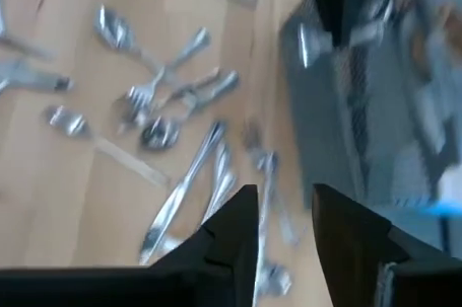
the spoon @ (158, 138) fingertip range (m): 0.349
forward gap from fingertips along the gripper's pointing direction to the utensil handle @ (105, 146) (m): 0.286
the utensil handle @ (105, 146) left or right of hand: left
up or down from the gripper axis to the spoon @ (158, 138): down
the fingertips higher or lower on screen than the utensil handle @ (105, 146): lower
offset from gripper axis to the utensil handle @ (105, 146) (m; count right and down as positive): [-0.196, 0.088]
